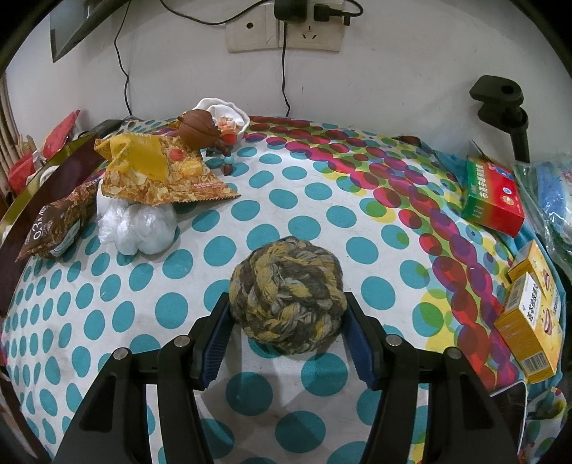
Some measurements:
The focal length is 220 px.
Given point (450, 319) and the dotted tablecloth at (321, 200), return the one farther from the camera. The dotted tablecloth at (321, 200).
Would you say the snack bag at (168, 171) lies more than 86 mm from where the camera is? Yes.
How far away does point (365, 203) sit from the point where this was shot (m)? About 0.176 m.
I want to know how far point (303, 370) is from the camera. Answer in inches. About 3.9 in.
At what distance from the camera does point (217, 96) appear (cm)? About 30.0 cm.
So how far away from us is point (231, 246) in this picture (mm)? About 149 mm.
